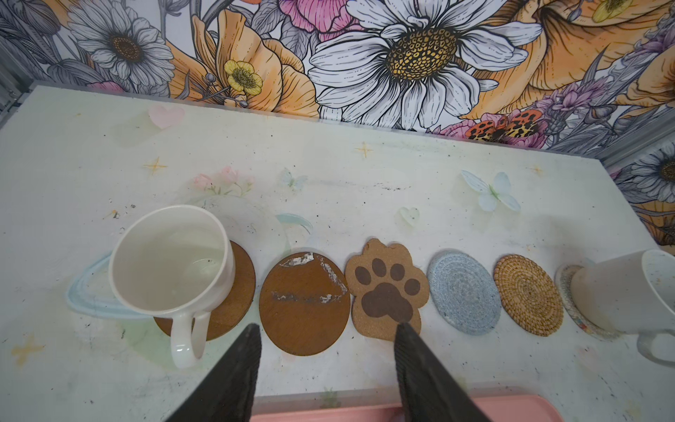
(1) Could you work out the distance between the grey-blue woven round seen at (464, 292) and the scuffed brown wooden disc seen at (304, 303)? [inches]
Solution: 8.8
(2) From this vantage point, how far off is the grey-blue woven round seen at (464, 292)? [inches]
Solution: 13.0
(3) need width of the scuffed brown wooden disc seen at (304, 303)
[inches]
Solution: 4.2
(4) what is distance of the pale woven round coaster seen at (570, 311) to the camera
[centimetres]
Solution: 35.2
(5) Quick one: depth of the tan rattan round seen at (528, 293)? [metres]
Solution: 0.350
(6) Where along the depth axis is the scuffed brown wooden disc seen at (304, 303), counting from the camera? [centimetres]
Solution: 27.9
